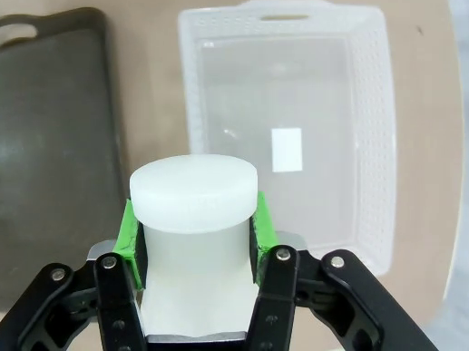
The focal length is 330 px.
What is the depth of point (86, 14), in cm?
34.8
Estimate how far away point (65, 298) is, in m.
0.095
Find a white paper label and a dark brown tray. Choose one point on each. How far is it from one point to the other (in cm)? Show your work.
White paper label: at (286, 140), depth: about 37.7 cm
Dark brown tray: at (27, 141), depth: about 38.2 cm
Gap in the image plane: about 32.1 cm
Depth gap = 38.2 - 37.7 = 0.5 cm
Total distance = sqrt(gap in the image plane^2 + depth gap^2) = sqrt(32.1^2 + 0.5^2) = 32.1 cm
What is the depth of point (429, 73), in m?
0.363
